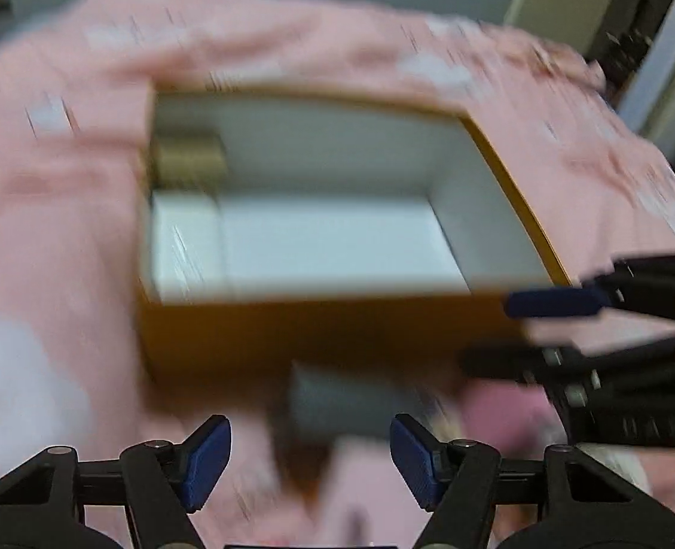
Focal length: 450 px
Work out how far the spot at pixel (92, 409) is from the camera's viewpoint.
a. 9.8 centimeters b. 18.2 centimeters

b

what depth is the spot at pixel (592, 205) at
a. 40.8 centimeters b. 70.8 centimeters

a

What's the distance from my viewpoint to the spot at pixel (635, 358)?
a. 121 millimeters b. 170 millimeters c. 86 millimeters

a

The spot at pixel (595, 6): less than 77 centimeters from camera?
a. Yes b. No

b

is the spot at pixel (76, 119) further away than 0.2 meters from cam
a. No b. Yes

b

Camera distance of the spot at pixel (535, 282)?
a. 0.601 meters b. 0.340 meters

b

